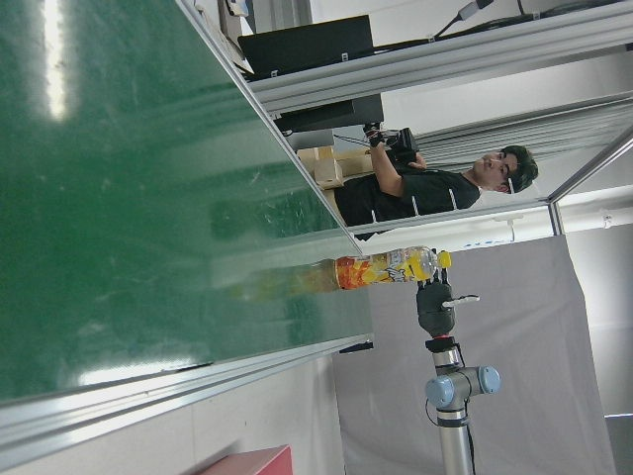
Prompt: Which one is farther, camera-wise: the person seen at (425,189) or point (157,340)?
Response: the person seen at (425,189)

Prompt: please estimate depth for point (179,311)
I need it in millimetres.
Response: 247 mm

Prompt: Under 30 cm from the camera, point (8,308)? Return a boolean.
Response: true

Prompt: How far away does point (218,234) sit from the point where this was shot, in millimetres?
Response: 317 mm

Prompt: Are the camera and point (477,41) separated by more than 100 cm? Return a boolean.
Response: false

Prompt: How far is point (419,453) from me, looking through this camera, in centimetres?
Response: 163.2 cm

